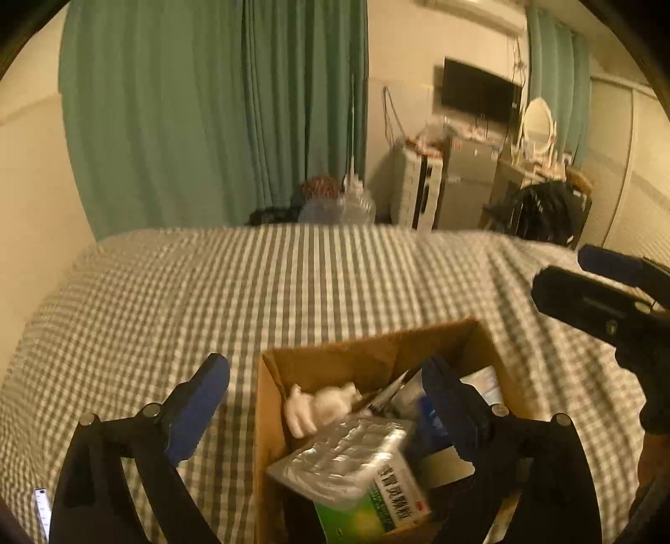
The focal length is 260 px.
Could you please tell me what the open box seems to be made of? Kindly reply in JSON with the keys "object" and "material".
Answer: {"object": "open box", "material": "cardboard"}
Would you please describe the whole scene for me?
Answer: This looks like a bedroom, with an open box of assorted small items resting on a checked bed cover and black gripper parts in the foreground. Behind the bed are green curtains, a dark screen on the wall, and a corner with a small fridge and an oval mirror.
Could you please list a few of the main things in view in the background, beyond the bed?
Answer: Green curtains, wall-mounted screen, small fridge, oval mirror
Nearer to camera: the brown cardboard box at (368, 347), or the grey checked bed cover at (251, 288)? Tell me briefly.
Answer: Should be the brown cardboard box.
